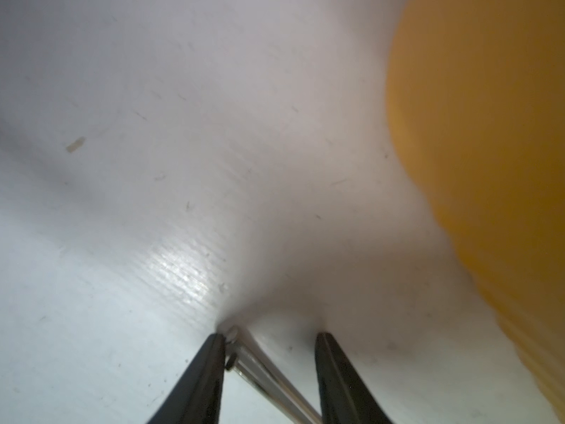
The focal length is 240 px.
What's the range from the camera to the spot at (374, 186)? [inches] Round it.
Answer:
The depth is 3in.
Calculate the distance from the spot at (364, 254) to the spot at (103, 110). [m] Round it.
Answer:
About 0.10m apart.
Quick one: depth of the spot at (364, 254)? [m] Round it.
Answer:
Around 0.09m.
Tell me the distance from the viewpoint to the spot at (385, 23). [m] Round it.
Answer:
I'd say 0.07m.
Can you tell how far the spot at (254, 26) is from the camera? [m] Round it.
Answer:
I'd say 0.07m.
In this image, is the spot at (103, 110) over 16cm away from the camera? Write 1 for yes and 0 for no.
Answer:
0
